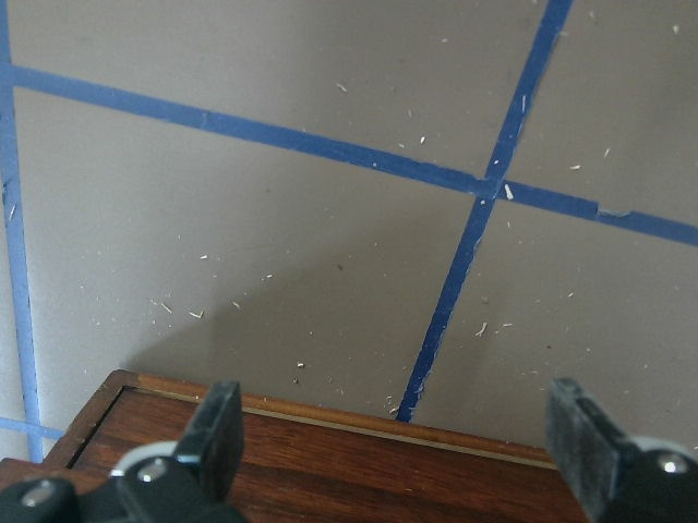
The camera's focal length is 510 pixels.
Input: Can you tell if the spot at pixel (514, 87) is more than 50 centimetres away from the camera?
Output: Nope.
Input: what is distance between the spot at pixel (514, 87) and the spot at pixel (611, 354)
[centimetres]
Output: 16.2 centimetres.
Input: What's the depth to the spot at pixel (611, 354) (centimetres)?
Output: 28.9 centimetres.
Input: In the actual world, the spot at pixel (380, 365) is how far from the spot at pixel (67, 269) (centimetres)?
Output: 18.5 centimetres.
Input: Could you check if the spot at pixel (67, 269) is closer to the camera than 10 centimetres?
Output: Nope.
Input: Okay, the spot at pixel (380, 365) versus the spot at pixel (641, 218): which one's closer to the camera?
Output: The spot at pixel (641, 218).
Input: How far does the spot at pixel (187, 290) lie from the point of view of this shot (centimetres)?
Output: 28.5 centimetres.
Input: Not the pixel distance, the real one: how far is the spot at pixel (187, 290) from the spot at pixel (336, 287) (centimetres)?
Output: 8.4 centimetres.
